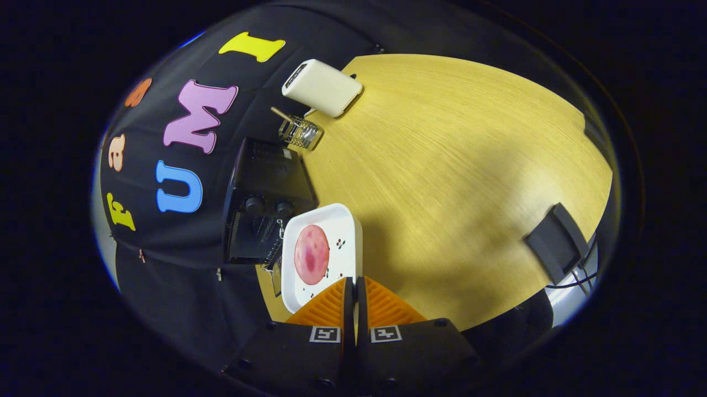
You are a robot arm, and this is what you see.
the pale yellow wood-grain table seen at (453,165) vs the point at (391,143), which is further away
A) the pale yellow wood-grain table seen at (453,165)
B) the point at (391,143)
B) the point at (391,143)
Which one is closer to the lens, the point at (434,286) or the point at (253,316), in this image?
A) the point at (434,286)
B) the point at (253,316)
A) the point at (434,286)
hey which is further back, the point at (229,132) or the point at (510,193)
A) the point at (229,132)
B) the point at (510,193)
A) the point at (229,132)
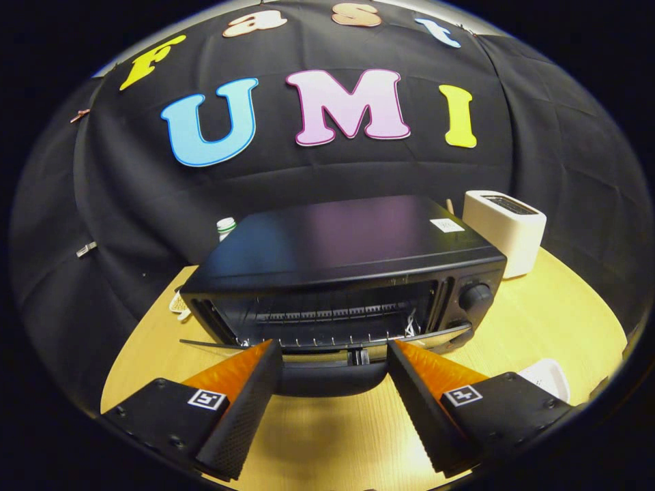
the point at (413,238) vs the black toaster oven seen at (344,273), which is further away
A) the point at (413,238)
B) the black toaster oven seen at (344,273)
A) the point at (413,238)
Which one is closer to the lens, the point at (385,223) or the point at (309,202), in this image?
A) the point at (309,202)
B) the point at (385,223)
B) the point at (385,223)
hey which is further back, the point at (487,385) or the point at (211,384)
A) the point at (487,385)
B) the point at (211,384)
B) the point at (211,384)
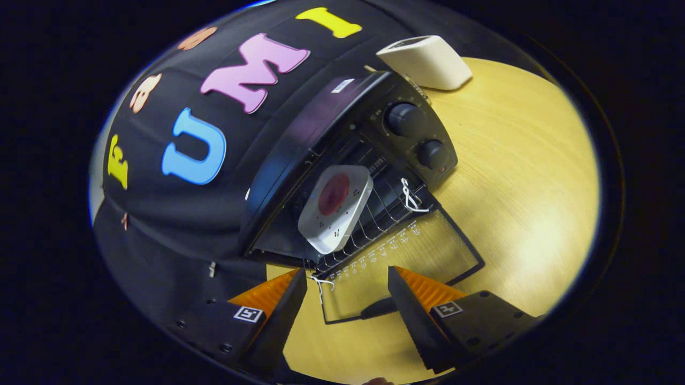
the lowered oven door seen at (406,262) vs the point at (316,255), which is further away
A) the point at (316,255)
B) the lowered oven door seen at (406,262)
A) the point at (316,255)
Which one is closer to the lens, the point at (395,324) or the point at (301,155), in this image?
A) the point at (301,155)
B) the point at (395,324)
A) the point at (301,155)
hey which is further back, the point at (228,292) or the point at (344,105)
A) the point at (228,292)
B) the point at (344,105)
A) the point at (228,292)
